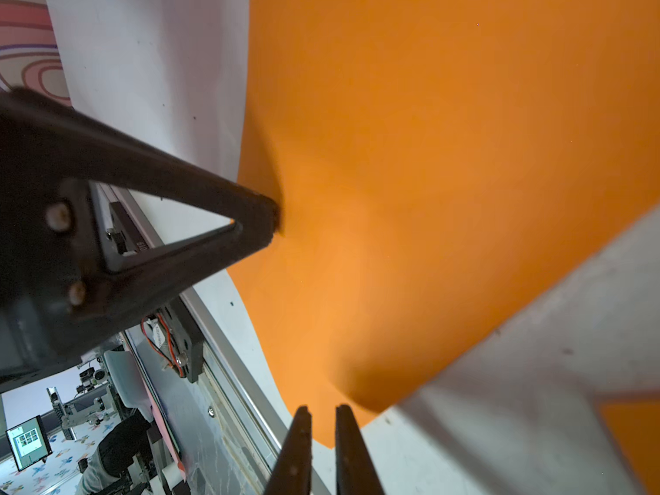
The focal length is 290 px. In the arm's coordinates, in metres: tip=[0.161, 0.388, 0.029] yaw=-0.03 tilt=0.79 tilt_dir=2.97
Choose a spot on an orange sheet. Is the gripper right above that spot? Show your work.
Orange sheet: pixel (465, 135)
Going straight down, the gripper lands at: (367, 388)
Gap right in the picture ≈ 0.024 m
Gap up in the picture ≈ 0.082 m
Picture right, in the arm's axes = (cos(yaw), sin(yaw)) = (cos(-0.03), sin(-0.03)) = (1.000, -0.030)
Picture up, in the arm's axes = (-sin(yaw), cos(yaw)) = (0.030, 1.000)
Move = gap right × picture right + gap up × picture up = 0.024 × (1.000, -0.030) + 0.082 × (0.030, 1.000) = (0.026, 0.081) m
Goal = tip + move = (0.161, 0.388) + (0.026, 0.081) = (0.187, 0.469) m
Distance to move = √(0.026² + 0.081²) = 0.085 m
Lined up (within 0.02 m)? 0.085 ≥ 0.02, so no
